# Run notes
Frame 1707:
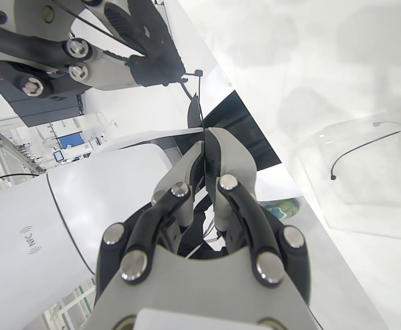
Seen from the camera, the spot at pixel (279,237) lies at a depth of seven centimetres.
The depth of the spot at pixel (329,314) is one hundred twenty-five centimetres.
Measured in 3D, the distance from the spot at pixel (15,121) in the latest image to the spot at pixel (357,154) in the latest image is five hundred ninety centimetres.
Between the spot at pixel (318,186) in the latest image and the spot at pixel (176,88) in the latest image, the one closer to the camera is the spot at pixel (318,186) in the latest image.
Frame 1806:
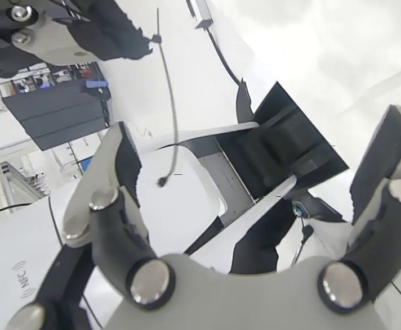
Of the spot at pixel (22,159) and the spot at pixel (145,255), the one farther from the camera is the spot at pixel (22,159).
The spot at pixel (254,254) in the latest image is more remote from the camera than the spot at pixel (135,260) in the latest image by ninety centimetres.
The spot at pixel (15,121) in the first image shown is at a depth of four hundred three centimetres.
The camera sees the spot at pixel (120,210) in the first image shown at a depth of thirty-four centimetres.
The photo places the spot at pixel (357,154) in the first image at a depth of eighteen centimetres.
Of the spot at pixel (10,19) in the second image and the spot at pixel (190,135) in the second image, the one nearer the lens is the spot at pixel (10,19) in the second image.
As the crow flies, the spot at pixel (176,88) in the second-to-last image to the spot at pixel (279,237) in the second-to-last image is one hundred fifty-three centimetres.
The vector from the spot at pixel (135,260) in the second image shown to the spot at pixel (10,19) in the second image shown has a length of thirteen centimetres.
